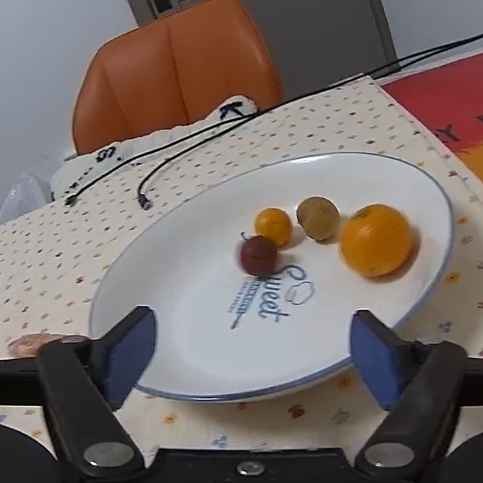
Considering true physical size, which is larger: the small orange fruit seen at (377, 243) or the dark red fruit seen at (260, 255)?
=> The small orange fruit
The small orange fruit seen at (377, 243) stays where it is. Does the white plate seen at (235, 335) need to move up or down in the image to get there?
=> Up
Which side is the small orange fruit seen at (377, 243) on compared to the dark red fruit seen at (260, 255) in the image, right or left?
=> Right
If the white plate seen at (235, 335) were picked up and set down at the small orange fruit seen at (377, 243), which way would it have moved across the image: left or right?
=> Right
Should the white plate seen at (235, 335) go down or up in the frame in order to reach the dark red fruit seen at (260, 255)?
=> Up
